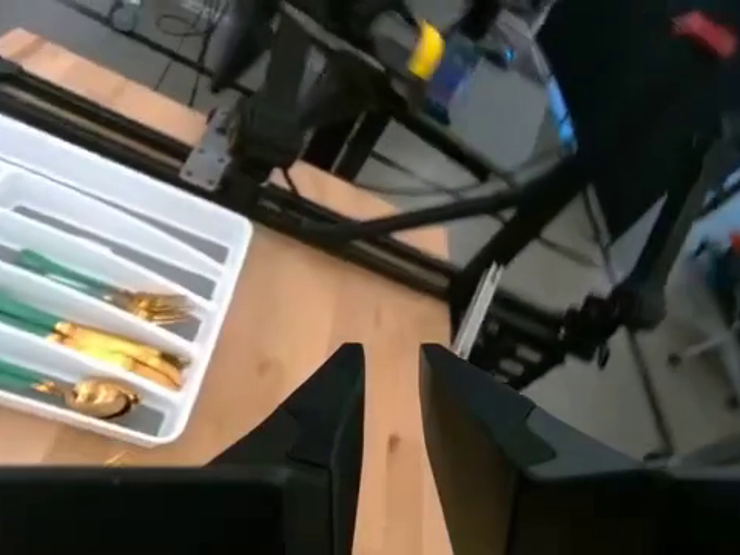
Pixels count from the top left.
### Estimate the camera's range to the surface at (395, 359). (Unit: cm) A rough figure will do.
67 centimetres.

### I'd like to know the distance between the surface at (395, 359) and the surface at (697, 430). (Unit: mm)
2423 millimetres.

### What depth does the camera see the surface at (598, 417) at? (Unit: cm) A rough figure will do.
215 centimetres.

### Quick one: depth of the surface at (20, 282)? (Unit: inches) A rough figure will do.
18 inches.

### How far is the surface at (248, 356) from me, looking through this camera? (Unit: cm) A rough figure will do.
57 centimetres.

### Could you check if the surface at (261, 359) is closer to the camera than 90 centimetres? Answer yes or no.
Yes.

